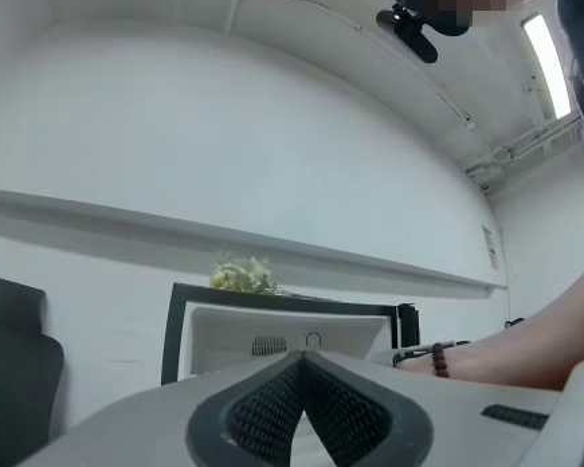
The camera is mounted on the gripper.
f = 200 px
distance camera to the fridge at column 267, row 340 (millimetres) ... 446
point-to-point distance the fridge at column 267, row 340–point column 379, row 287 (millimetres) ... 774
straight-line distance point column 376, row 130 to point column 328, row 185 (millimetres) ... 841
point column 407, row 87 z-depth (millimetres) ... 1482
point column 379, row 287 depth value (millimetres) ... 1008
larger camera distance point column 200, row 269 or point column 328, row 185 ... point column 328, row 185
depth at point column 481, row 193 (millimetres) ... 2258
